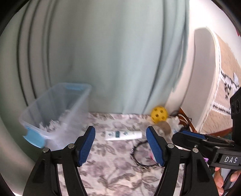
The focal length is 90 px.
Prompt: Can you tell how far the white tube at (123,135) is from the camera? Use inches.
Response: 13.8 inches

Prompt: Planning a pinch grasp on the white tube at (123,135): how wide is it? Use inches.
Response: 1.5 inches

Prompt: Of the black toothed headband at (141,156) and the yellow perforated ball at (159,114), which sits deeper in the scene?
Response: the yellow perforated ball

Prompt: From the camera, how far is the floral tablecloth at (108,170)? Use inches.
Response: 9.3 inches

